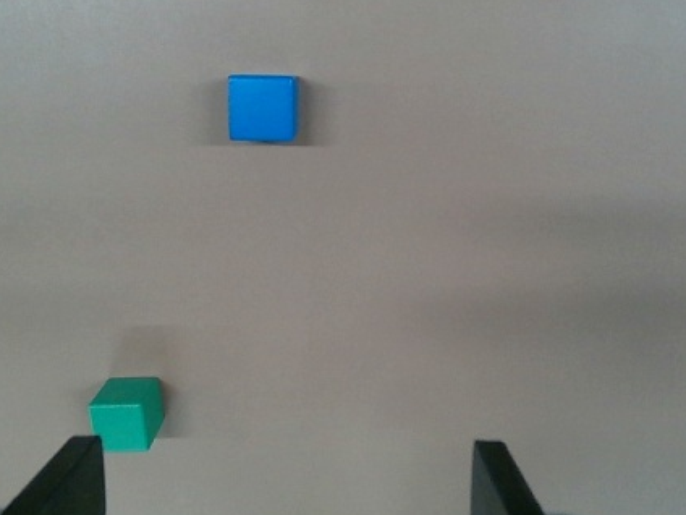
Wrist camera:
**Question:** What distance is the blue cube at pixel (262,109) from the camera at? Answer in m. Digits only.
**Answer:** 0.478

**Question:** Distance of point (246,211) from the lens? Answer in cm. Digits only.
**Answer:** 55.2

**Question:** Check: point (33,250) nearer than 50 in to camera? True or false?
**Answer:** true

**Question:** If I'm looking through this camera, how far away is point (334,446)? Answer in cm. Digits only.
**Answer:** 62.3

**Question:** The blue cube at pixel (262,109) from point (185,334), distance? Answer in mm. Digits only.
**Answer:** 233

